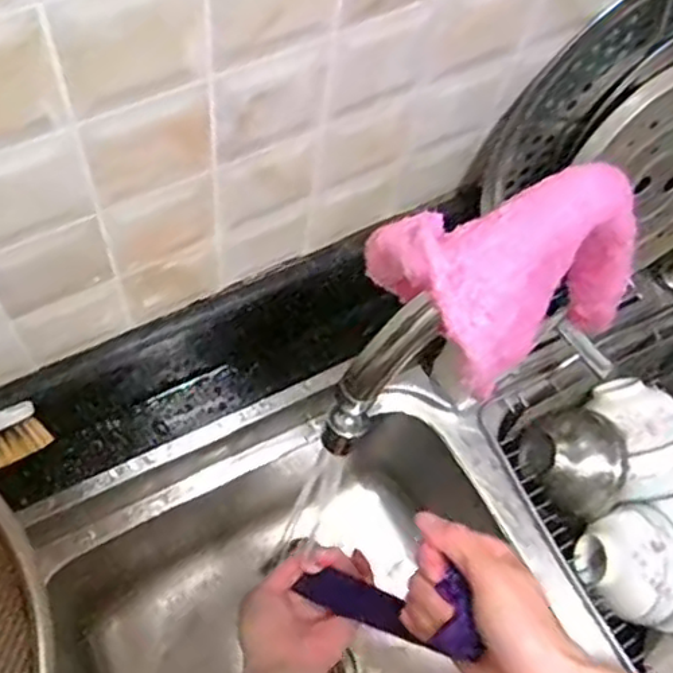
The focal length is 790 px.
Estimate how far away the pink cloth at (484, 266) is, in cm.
41.7
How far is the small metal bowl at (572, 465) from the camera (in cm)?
74.5
